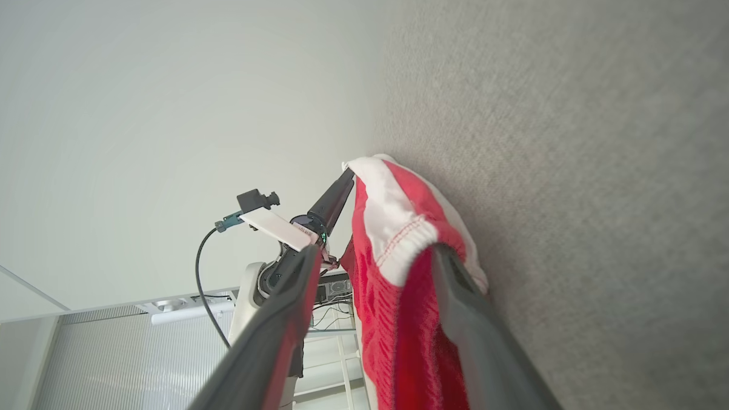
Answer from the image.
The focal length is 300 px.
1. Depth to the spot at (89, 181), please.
Approximately 62.5 centimeters.
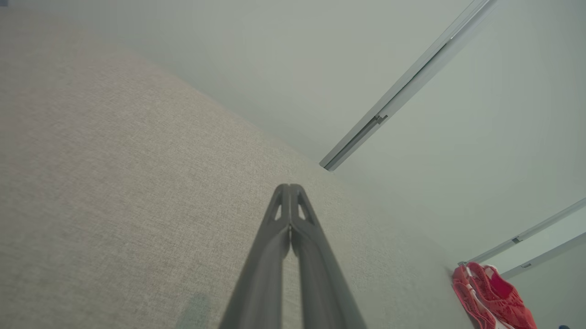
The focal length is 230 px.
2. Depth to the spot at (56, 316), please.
Approximately 10.8 centimeters.
